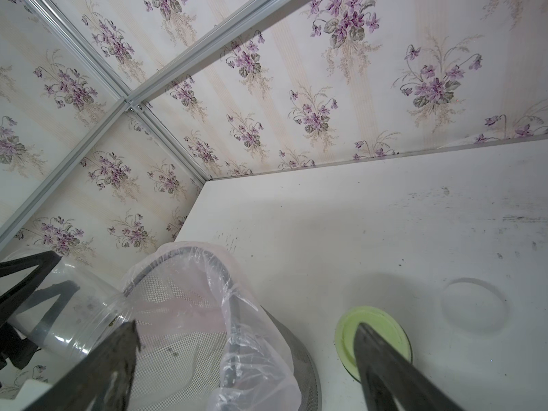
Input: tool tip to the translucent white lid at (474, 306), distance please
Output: approx. 0.406 meters
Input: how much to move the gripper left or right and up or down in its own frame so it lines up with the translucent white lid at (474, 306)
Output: 0.323 meters to the right, then 0.177 meters down
